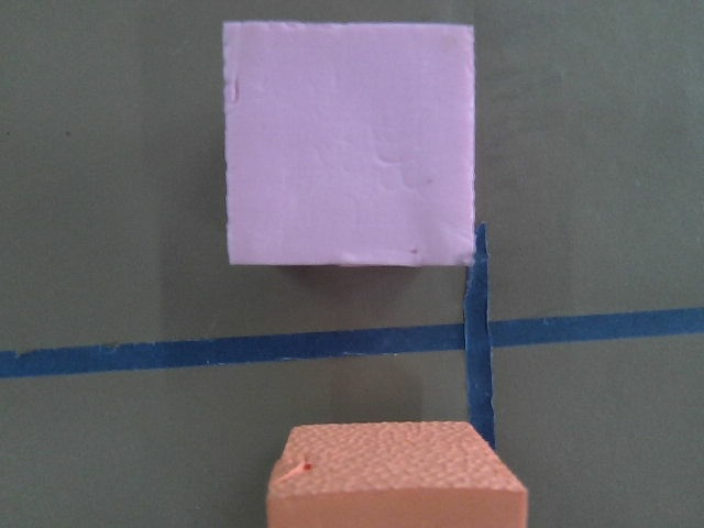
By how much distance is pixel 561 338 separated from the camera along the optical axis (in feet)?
0.63

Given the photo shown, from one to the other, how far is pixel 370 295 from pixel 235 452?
7.6 cm

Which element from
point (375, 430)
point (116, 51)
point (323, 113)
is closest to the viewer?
point (323, 113)

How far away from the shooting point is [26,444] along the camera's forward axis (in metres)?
0.18

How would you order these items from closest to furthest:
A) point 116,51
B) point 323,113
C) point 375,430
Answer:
point 323,113 → point 375,430 → point 116,51

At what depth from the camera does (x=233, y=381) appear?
7.34 inches

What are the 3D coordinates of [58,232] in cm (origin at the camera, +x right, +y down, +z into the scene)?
(-10.4, -1.2, 18.1)

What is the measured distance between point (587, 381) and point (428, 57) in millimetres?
136

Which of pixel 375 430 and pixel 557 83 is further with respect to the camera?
pixel 557 83

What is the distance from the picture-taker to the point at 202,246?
184 millimetres

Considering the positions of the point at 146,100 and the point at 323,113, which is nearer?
the point at 323,113

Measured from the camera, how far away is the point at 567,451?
0.19 m

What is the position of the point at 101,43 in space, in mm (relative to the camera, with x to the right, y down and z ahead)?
(-88, -79, 180)

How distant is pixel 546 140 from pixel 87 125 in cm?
16.6

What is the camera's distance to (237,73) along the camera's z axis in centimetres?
12.5

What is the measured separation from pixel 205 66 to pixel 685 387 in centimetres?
21.6

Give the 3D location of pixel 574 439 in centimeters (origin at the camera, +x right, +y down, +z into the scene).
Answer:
(8.4, 6.5, 19.4)

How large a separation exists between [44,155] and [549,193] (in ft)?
0.60

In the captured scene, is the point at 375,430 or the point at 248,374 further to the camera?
the point at 248,374

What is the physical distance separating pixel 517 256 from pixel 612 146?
54 mm

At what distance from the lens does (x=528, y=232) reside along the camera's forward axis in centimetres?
19.0

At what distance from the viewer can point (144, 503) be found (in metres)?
0.19

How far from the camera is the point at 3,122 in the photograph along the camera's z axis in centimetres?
17.9
